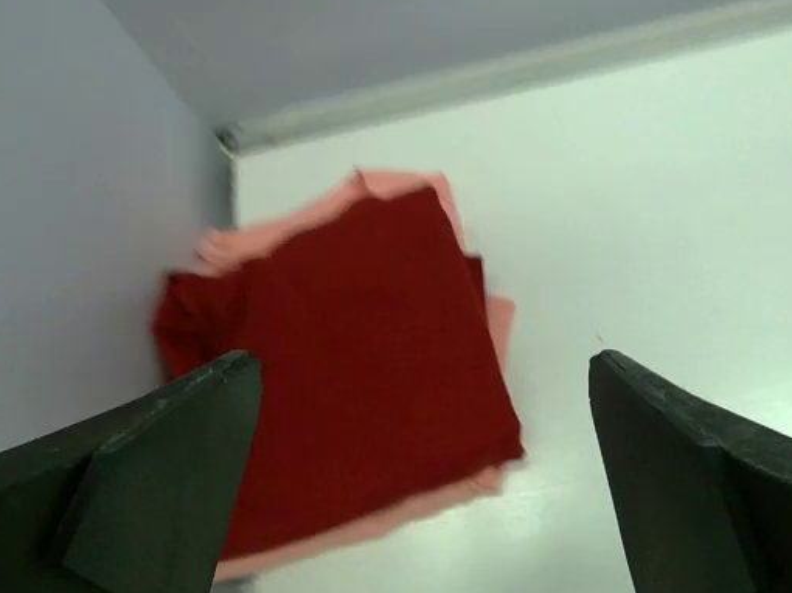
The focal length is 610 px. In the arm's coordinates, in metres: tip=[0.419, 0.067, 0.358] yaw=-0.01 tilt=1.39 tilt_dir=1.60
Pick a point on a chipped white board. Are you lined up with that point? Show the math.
Chipped white board: pixel (713, 215)
Spot straight below the gripper: (520, 529)
Offset right in the picture ~ 0.176 m
Offset up in the picture ~ 0.240 m
Picture right, in the arm's axes = (cos(yaw), sin(yaw)) = (cos(-0.01), sin(-0.01)) = (1.000, -0.010)
Picture up, in the arm's axes = (-sin(yaw), cos(yaw)) = (0.010, 1.000)
Move = offset right * picture right + offset up * picture up = 0.176 * (1.000, -0.010) + 0.240 * (0.010, 1.000) = (0.178, 0.238) m
Target = tip + move = (0.419, 0.067) + (0.178, 0.238) = (0.597, 0.305) m
Length of the move = sqrt(0.178**2 + 0.238**2) = 0.297 m
Lined up (within 0.02 m)? 0.297 >= 0.02, so no
